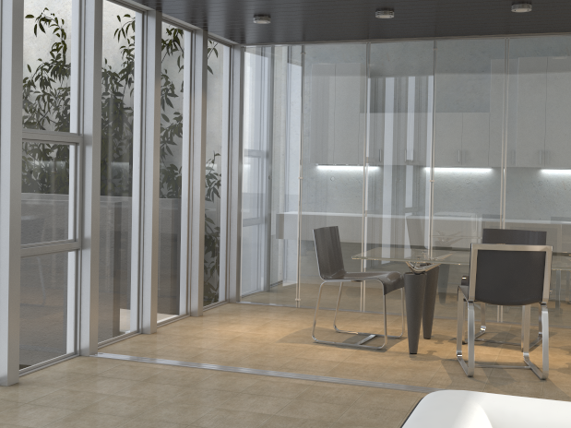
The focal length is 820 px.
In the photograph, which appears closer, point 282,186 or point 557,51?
point 557,51

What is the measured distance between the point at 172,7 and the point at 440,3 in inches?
84.5

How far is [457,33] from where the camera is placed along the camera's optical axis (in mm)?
7538

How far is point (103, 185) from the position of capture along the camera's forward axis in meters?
6.32

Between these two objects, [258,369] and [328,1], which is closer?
[258,369]

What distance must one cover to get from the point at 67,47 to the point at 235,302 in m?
3.65

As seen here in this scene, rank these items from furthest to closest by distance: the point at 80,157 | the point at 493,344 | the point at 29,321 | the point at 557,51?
the point at 557,51 > the point at 493,344 > the point at 80,157 > the point at 29,321

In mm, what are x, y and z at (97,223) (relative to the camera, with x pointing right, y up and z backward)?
(-1388, -71, -6041)

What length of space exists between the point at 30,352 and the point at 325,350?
7.22ft

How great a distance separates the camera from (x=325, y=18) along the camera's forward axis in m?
6.94

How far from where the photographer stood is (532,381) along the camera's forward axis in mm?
5544

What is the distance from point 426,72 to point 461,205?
132cm

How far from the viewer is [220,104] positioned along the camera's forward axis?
8330mm

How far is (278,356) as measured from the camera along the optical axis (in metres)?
6.14

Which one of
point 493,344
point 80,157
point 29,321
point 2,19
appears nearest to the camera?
point 2,19

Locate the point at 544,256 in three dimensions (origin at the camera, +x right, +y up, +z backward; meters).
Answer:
(1.75, -0.29, -5.52)

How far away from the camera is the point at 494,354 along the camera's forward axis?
250 inches

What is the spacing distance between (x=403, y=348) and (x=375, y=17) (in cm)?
275

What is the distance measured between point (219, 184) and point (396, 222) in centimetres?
184

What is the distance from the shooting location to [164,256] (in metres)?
7.30

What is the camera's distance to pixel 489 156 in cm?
770

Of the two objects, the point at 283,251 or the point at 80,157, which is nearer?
the point at 80,157

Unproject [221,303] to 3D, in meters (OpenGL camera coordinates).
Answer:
(-0.66, -0.92, -8.53)
